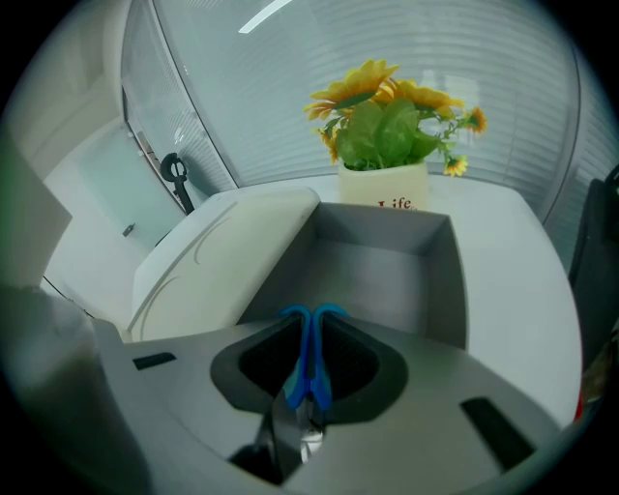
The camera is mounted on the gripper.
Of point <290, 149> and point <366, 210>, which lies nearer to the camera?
Point <366, 210>.
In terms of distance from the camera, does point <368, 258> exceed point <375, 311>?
Yes.
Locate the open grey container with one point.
<439, 280>
